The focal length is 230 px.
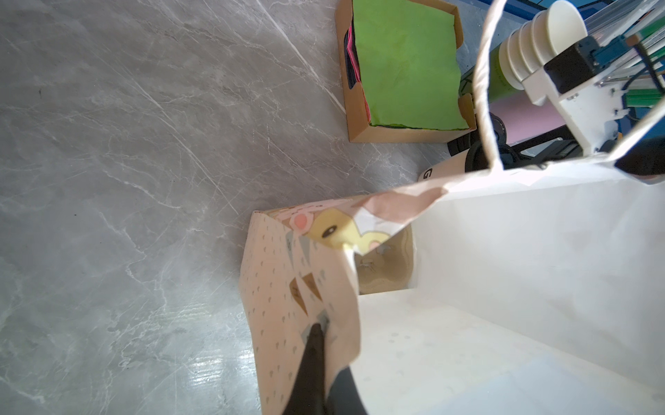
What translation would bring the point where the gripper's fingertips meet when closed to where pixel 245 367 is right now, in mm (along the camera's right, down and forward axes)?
(-98, 137, 190)

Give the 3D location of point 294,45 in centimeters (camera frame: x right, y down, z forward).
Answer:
(-4.6, -22.5, 35.2)

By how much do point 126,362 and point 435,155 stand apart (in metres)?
0.51

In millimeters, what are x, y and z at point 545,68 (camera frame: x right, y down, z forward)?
(204, -117, 214)

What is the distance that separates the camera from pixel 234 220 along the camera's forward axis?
29.7 cm

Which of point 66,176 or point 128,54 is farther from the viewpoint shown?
point 128,54

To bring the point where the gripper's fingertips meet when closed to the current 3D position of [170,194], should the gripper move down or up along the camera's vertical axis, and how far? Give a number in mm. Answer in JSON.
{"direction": "up", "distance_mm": 61}

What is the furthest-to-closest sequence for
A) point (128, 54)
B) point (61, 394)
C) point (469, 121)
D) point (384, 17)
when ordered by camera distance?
point (469, 121) > point (384, 17) > point (128, 54) > point (61, 394)

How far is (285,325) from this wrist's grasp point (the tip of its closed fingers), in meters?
0.03

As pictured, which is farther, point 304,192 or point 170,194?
point 304,192

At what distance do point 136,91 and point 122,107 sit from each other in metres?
0.02

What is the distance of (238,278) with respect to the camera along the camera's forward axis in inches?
11.48

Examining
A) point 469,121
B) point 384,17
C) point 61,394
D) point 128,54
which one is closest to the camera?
point 61,394

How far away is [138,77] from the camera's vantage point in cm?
27.7

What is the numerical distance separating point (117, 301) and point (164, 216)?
94 mm

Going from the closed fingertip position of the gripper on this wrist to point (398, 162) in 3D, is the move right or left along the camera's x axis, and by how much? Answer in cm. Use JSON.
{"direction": "right", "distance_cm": 12.4}

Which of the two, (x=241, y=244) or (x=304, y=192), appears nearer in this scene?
(x=241, y=244)

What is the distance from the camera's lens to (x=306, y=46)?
35.8cm

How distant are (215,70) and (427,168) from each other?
14.09 inches

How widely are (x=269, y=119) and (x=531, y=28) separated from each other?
38.4 cm

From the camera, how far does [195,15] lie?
1.006 feet

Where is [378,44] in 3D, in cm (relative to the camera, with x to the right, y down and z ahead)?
(7.9, -22.2, 34.6)

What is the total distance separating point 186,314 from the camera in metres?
0.27

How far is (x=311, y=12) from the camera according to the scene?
0.37m

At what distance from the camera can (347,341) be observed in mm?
70

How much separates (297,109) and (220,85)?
10.4cm

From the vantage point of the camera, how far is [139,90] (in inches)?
10.86
